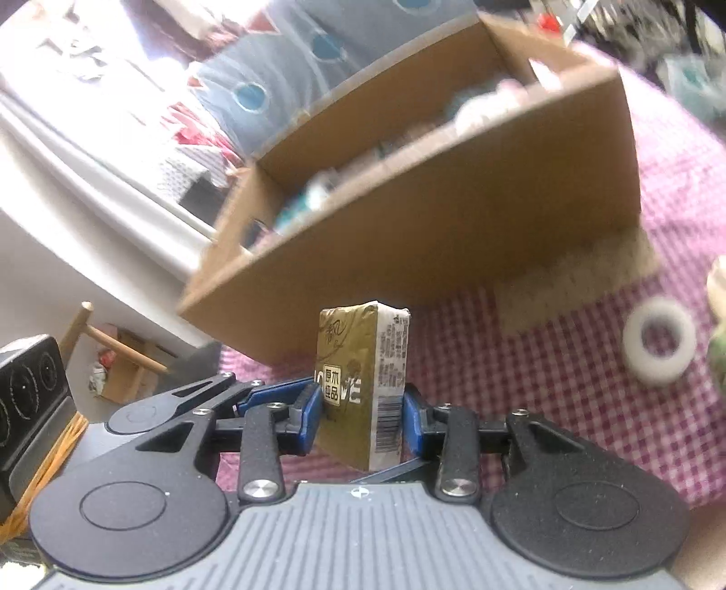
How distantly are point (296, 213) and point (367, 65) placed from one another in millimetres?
1437

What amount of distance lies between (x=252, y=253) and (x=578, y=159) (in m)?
0.218

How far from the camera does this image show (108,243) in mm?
934

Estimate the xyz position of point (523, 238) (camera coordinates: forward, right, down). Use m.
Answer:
(0.199, 0.105, -0.046)

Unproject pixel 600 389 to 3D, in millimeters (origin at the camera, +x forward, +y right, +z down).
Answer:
(152, 133, 44)

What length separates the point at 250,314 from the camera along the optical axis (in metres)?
0.275

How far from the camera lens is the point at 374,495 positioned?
0.204ft

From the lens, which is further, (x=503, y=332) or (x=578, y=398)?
(x=503, y=332)

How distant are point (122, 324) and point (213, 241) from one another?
1112 millimetres

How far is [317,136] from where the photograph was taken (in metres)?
0.398

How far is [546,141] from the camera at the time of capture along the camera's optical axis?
14.4 cm

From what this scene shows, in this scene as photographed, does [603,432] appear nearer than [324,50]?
Yes

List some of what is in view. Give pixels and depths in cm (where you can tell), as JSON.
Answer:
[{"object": "pink checked cloth", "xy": [567, 385], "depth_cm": 16.6}, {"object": "white tape roll", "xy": [658, 347]}, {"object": "gold tissue pack", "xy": [358, 376], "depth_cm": 12.9}]

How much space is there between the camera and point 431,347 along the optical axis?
24.0 centimetres

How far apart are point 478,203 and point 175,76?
2.369 meters

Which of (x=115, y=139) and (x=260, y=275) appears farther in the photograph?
(x=115, y=139)

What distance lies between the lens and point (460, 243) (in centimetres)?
20.7

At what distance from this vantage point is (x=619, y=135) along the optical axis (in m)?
0.129
